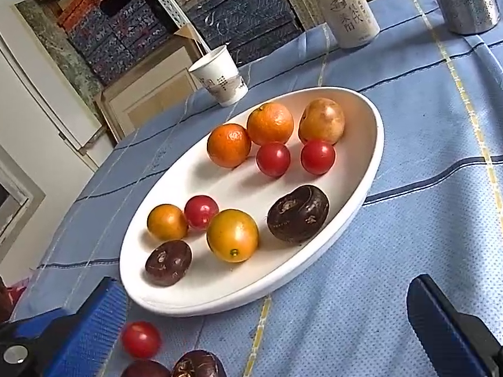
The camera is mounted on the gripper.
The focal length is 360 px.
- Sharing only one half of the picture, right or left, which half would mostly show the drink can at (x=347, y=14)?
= right
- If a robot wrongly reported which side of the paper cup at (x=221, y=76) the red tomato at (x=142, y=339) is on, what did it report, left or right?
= right
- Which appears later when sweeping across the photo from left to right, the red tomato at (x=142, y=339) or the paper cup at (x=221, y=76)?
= the paper cup
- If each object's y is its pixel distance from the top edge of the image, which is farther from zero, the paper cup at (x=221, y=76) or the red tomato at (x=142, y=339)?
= the red tomato
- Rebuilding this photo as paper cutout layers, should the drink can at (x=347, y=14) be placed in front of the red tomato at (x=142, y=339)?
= no
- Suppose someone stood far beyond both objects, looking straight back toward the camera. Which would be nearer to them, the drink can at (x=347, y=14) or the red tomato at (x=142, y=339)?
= the drink can
